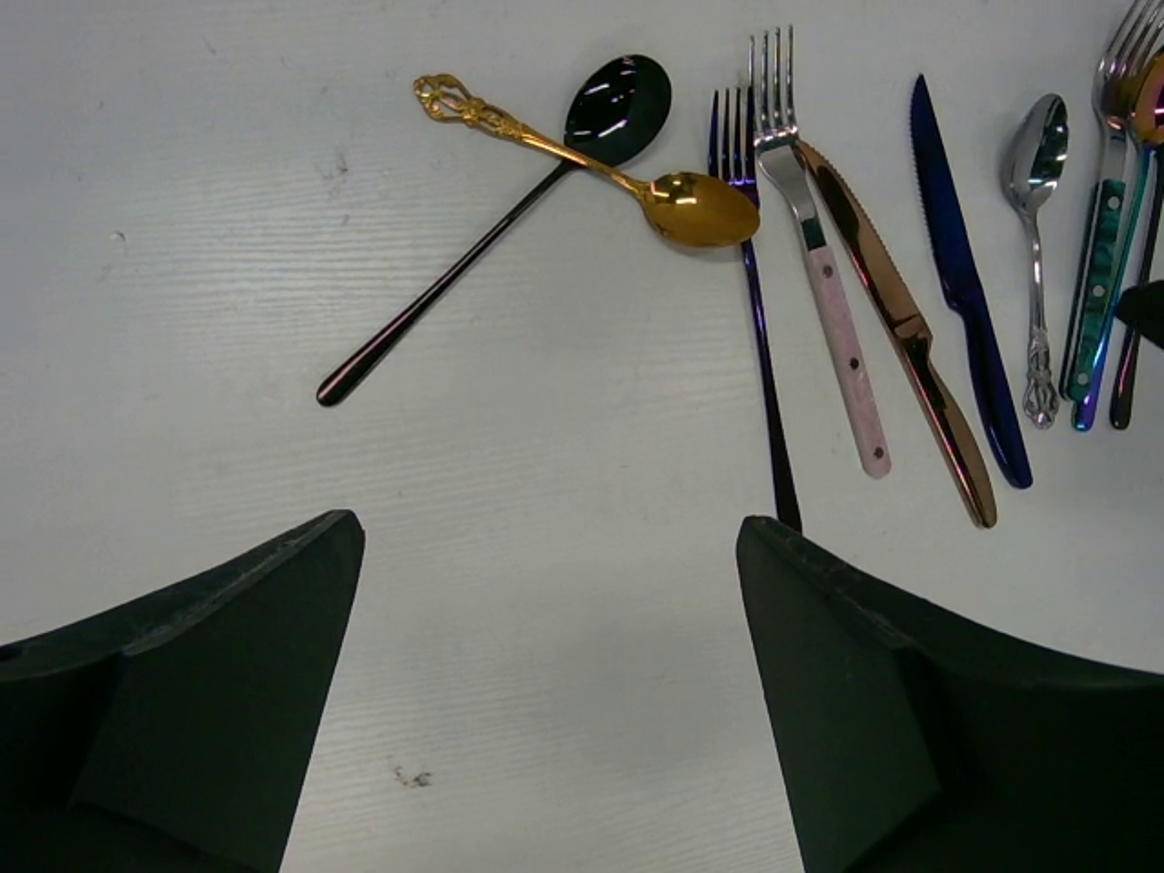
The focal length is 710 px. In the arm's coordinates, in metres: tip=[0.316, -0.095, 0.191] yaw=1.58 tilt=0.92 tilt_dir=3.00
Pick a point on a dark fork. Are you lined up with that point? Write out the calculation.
Dark fork: pixel (733, 135)
Spot straight below the gripper: (488, 493)
Error right in the image: about 0.113 m
Error up in the image: about 0.168 m
Image right, in the arm's axes = (cos(yaw), sin(yaw)) = (cos(1.58), sin(1.58)) = (-0.009, 1.000)
Image up, in the arm's axes = (-sin(yaw), cos(yaw)) = (-1.000, -0.009)
Move = error right * image right + error up * image up = 0.113 * (-0.009, 1.000) + 0.168 * (-1.000, -0.009) = (-0.169, 0.111) m
Target = tip + move = (0.316, -0.095) + (-0.169, 0.111) = (0.147, 0.016) m
Distance to move = sqrt((-0.169)^2 + 0.111^2) = 0.202 m
Lined up (within 0.02 m)? 0.202 >= 0.02, so no
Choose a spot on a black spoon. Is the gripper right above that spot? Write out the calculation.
Black spoon: pixel (621, 108)
Spot straight below the gripper: (488, 493)
Error right in the image: about 0.055 m
Error up in the image: about 0.169 m
Image right, in the arm's axes = (cos(yaw), sin(yaw)) = (cos(1.58), sin(1.58)) = (-0.009, 1.000)
Image up, in the arm's axes = (-sin(yaw), cos(yaw)) = (-1.000, -0.009)
Move = error right * image right + error up * image up = 0.055 * (-0.009, 1.000) + 0.169 * (-1.000, -0.009) = (-0.169, 0.053) m
Target = tip + move = (0.316, -0.095) + (-0.169, 0.053) = (0.147, -0.042) m
Distance to move = sqrt((-0.169)^2 + 0.053^2) = 0.177 m
Lined up (within 0.02 m)? 0.177 >= 0.02, so no
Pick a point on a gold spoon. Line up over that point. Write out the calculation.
Gold spoon: pixel (693, 208)
Spot straight below the gripper: (488, 493)
Error right in the image: about 0.088 m
Error up in the image: about 0.128 m
Image right, in the arm's axes = (cos(yaw), sin(yaw)) = (cos(1.58), sin(1.58)) = (-0.009, 1.000)
Image up, in the arm's axes = (-sin(yaw), cos(yaw)) = (-1.000, -0.009)
Move = error right * image right + error up * image up = 0.088 * (-0.009, 1.000) + 0.128 * (-1.000, -0.009) = (-0.129, 0.087) m
Target = tip + move = (0.316, -0.095) + (-0.129, 0.087) = (0.187, -0.008) m
Distance to move = sqrt((-0.129)^2 + 0.087^2) = 0.156 m
Already lined up (within 0.02 m)? 0.156 >= 0.02, so no
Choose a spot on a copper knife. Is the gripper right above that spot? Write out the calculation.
Copper knife: pixel (903, 319)
Spot straight below the gripper: (488, 493)
Error right in the image: about 0.203 m
Error up in the image: about 0.086 m
Image right, in the arm's axes = (cos(yaw), sin(yaw)) = (cos(1.58), sin(1.58)) = (-0.009, 1.000)
Image up, in the arm's axes = (-sin(yaw), cos(yaw)) = (-1.000, -0.009)
Move = error right * image right + error up * image up = 0.203 * (-0.009, 1.000) + 0.086 * (-1.000, -0.009) = (-0.088, 0.202) m
Target = tip + move = (0.316, -0.095) + (-0.088, 0.202) = (0.228, 0.107) m
Distance to move = sqrt((-0.088)^2 + 0.202^2) = 0.220 m
Lined up (within 0.02 m)? 0.220 >= 0.02, so no
